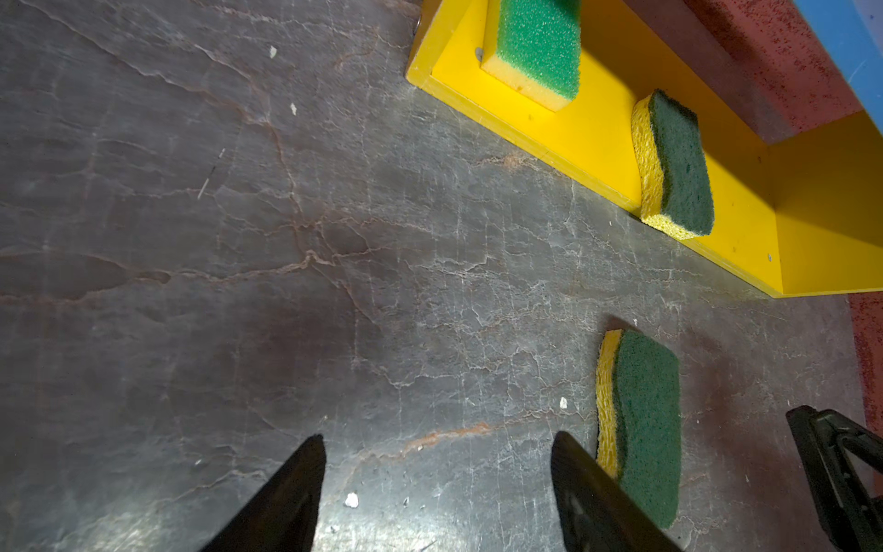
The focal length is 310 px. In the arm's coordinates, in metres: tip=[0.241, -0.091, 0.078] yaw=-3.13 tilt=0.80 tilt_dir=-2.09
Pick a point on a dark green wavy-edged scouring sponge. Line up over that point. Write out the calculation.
Dark green wavy-edged scouring sponge: pixel (636, 386)
Going straight down, the gripper lands at: (375, 407)
Gap right in the picture: about 0.175 m
Gap up in the picture: about 0.001 m
Picture right, in the arm's axes = (cos(yaw), sin(yaw)) = (cos(-3.13), sin(-3.13)) = (-1.000, -0.012)
Picture up, in the arm's axes = (-sin(yaw), cos(yaw)) = (0.012, -1.000)
Move = gap right * picture right + gap up * picture up = 0.175 * (-1.000, -0.012) + 0.001 * (0.012, -1.000) = (-0.175, -0.003) m
New position = tip + move = (0.241, -0.091) + (-0.175, -0.003) = (0.066, -0.094) m
Distance to move = sqrt((-0.175)^2 + (-0.003)^2) = 0.175 m
Already lined up (within 0.02 m)? 0.175 >= 0.02, so no
